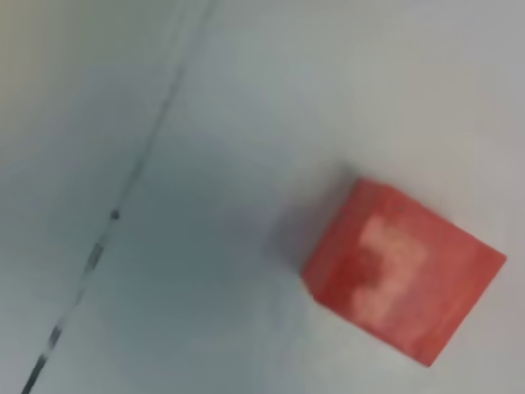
Operator: how wide the red block located at (x=397, y=271) is? Answer in millimetres. Reply in plain English.
Robot: Around 51 millimetres, I'd say.
